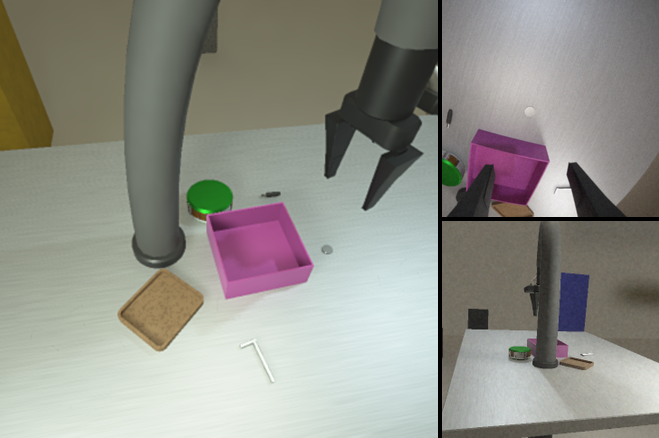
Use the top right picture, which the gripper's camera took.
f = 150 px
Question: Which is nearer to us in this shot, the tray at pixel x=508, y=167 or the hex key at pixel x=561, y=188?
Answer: The tray.

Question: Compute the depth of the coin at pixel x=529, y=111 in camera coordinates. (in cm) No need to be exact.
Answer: 26 cm.

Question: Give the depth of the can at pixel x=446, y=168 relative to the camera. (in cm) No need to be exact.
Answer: 23 cm.

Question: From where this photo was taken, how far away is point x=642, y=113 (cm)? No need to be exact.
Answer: 31 cm.

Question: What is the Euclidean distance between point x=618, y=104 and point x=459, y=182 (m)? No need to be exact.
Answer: 0.37 m.

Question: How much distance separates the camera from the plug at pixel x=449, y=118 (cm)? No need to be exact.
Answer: 22 cm.

